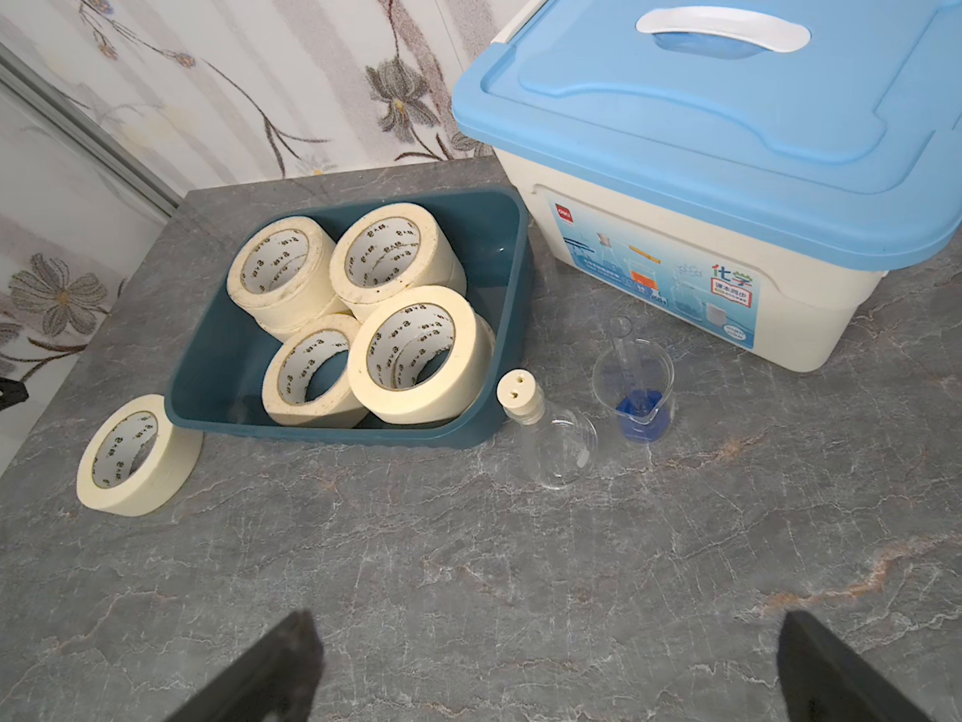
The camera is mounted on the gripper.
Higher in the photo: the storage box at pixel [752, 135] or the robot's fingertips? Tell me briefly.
In the photo, the storage box at pixel [752, 135] appears higher than the robot's fingertips.
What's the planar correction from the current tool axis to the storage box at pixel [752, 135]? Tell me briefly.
Go 11.1 centimeters right and 8.2 centimeters up.
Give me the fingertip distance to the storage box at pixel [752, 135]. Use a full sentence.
From the fingertips, the distance to the storage box at pixel [752, 135] comes to 26.1 centimeters.
